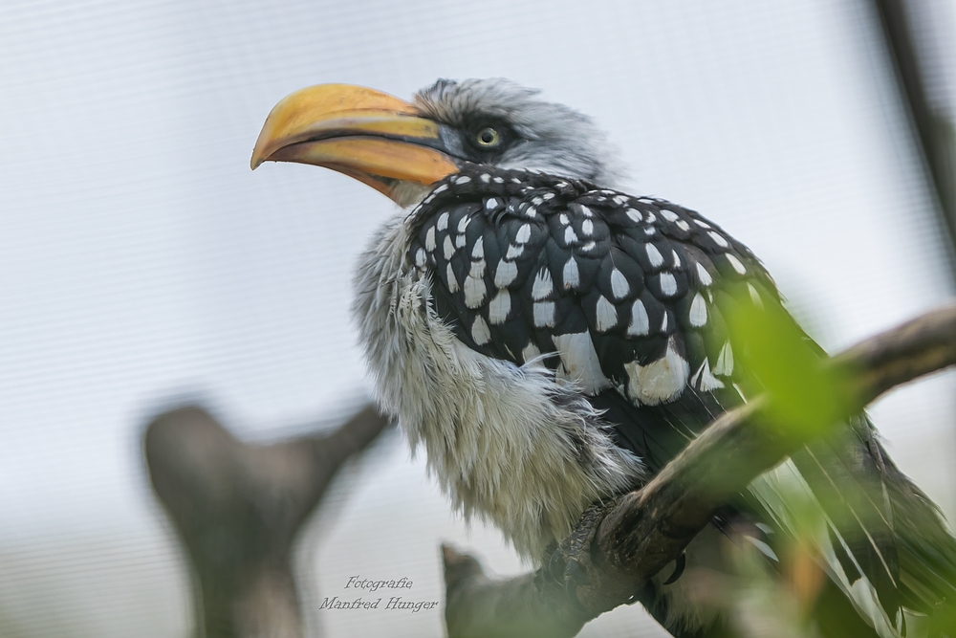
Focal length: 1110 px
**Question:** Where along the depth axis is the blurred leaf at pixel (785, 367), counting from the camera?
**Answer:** Around 34.5 cm

